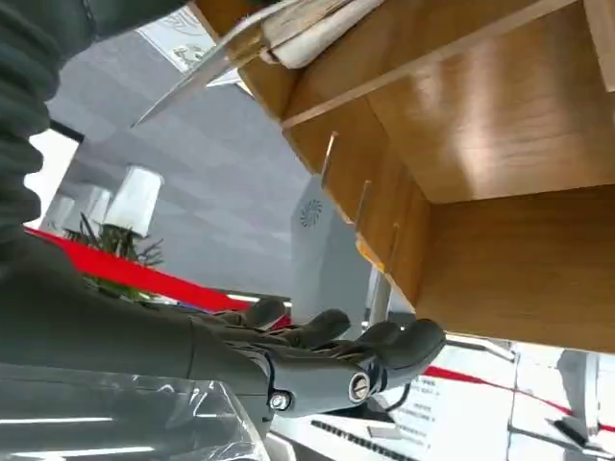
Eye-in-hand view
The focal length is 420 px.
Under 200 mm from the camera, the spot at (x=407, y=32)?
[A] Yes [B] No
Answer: [A]
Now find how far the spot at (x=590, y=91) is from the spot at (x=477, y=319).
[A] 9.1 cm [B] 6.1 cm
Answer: [A]
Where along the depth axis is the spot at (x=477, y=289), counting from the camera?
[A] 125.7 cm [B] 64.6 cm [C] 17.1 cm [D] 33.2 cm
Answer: [C]
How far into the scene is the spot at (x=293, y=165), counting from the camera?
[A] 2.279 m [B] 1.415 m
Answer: [A]
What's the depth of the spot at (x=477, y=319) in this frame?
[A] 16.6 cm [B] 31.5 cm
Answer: [A]
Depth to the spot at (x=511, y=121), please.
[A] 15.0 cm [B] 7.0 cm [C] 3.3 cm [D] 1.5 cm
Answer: [A]
